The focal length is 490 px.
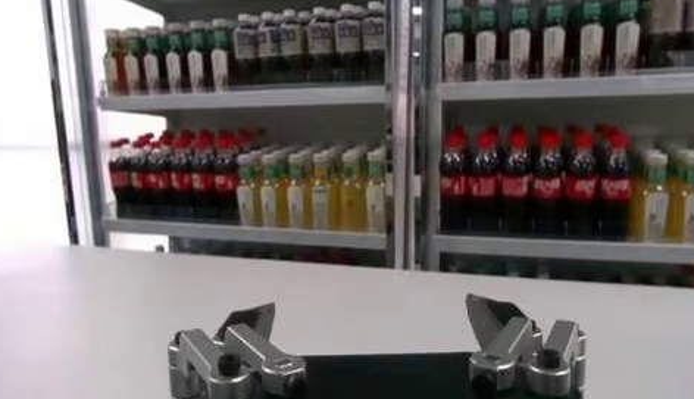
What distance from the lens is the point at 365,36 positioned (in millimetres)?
1204

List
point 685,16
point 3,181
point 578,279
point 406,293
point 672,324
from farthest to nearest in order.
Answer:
point 3,181 > point 578,279 > point 685,16 > point 406,293 > point 672,324

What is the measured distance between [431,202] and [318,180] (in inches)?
11.80

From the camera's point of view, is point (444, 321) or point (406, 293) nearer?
point (444, 321)

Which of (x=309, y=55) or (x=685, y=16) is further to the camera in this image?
(x=309, y=55)

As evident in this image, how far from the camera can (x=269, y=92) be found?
4.080 ft

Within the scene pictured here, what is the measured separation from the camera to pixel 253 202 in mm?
1321

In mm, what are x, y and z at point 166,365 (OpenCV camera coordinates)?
(-176, 163, 478)

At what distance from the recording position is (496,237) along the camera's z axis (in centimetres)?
111.8

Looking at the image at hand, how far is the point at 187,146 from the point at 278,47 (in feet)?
1.278

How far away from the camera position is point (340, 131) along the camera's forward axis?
1.539 metres

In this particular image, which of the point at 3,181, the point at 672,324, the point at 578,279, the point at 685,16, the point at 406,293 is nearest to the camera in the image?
the point at 672,324

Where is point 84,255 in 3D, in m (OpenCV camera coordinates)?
(-0.459, 0.098, 0.862)

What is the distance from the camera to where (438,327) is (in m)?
0.539

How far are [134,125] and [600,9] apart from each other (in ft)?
6.131

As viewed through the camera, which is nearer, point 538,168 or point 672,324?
point 672,324

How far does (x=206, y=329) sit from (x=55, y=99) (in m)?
1.116

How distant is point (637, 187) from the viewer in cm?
104.4

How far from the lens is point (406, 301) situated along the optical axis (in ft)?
2.006

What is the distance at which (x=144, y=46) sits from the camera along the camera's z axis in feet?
4.627

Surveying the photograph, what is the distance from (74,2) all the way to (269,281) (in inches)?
81.09

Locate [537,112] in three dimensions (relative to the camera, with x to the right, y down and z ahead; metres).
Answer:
(0.538, -0.245, 1.361)

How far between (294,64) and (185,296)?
789 millimetres
